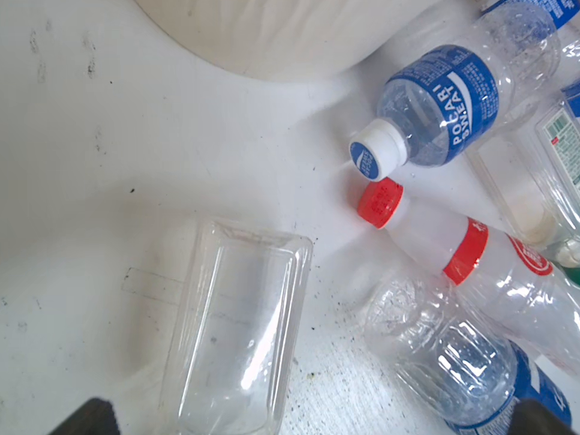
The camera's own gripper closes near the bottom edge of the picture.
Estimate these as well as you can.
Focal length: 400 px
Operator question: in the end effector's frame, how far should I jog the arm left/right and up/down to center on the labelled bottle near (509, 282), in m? right 0.118, then down 0.067
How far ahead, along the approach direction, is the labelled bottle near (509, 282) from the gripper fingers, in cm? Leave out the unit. 13.1
